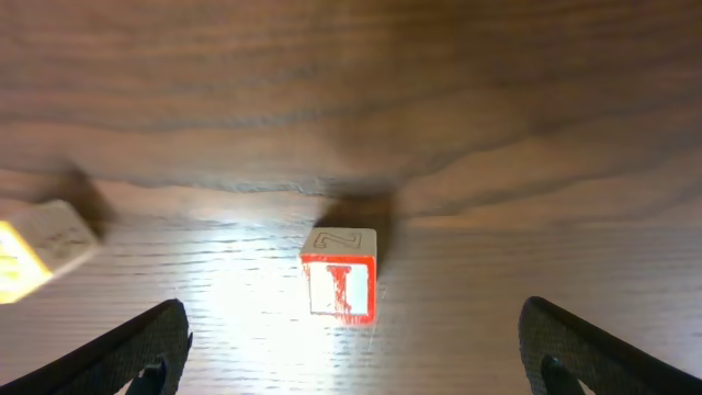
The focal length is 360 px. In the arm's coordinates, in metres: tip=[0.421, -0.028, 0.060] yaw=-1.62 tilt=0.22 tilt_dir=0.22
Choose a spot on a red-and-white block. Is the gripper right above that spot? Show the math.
Red-and-white block: at (340, 248)
Going straight down, the gripper lands at: (354, 264)
Gap right in the picture ≈ -0.005 m
Gap up in the picture ≈ 0.004 m
Picture right, in the arm's axes = (cos(yaw), sin(yaw)) = (cos(-1.62), sin(-1.62)) = (-0.049, -0.999)
Picture up, in the arm's axes = (-sin(yaw), cos(yaw)) = (0.999, -0.049)
Move = gap right × picture right + gap up × picture up = -0.005 × (-0.049, -0.999) + 0.004 × (0.999, -0.049) = (0.004, 0.005) m
Target = tip + move = (0.421, -0.028) + (0.004, 0.005) = (0.425, -0.023) m
Distance to move = √(0.004² + 0.005²) = 0.006 m
Lined up (within 0.02 m)? 0.006 < 0.02, so yes
